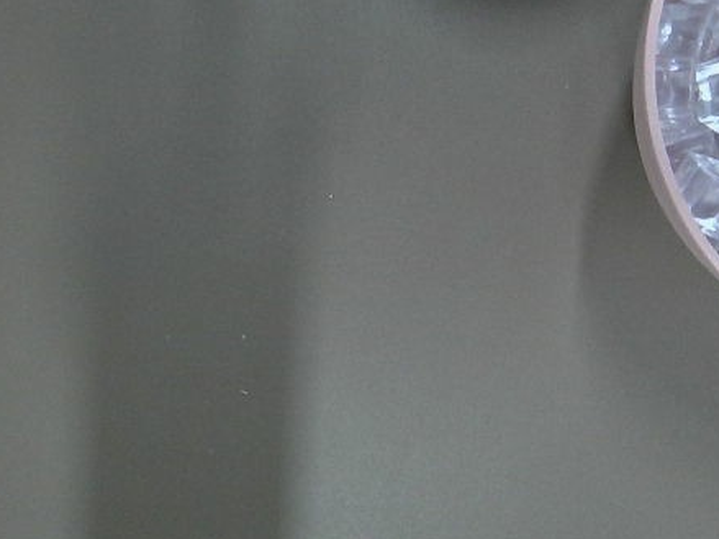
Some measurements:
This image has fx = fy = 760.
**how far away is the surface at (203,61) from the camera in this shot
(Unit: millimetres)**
about 341 mm

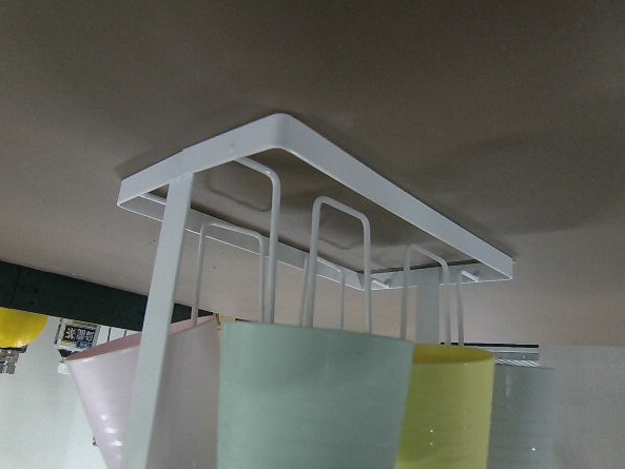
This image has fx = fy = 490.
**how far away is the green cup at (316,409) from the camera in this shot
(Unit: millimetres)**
about 152 mm

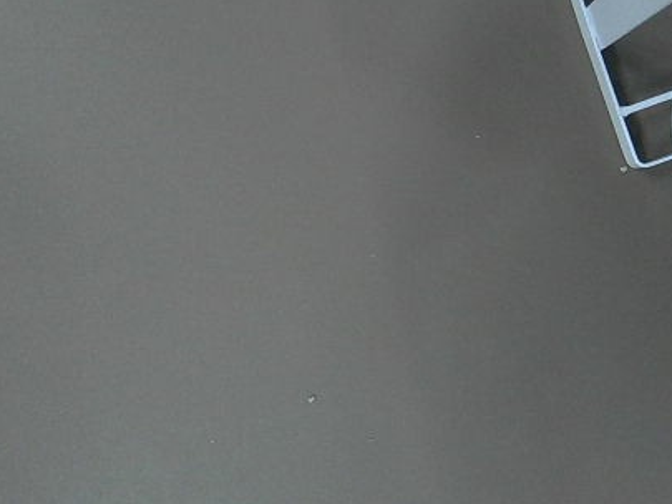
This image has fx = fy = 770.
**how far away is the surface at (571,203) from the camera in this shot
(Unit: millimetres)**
about 352 mm

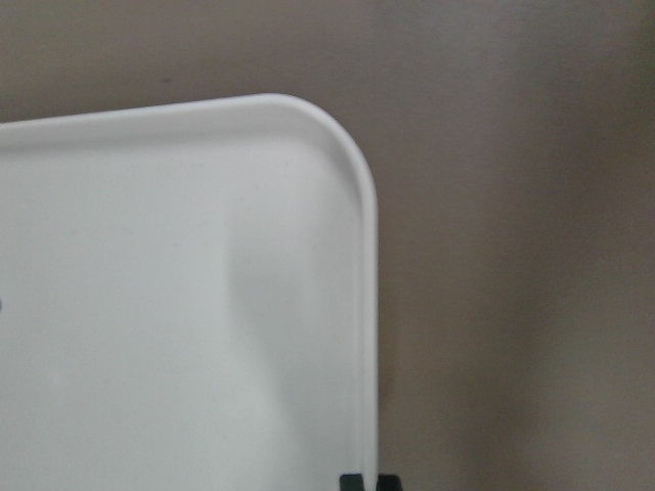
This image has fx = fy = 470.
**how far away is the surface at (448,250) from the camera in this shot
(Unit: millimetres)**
about 212 mm

